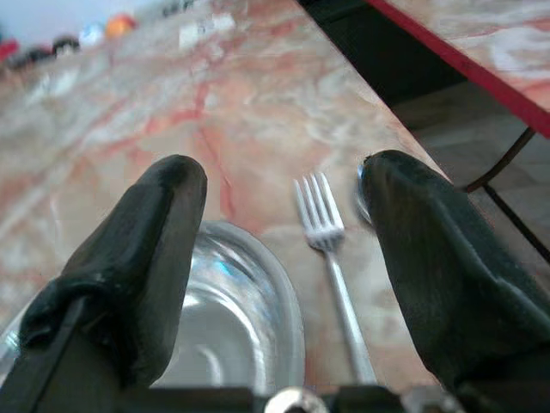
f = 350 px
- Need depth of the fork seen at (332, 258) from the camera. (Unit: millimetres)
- 199 millimetres
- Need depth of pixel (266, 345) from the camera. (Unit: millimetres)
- 170 millimetres
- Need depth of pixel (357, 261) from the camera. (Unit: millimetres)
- 193 millimetres
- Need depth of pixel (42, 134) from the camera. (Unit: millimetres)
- 477 millimetres
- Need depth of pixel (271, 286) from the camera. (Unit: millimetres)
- 156 millimetres
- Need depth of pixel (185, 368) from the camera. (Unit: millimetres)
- 178 millimetres
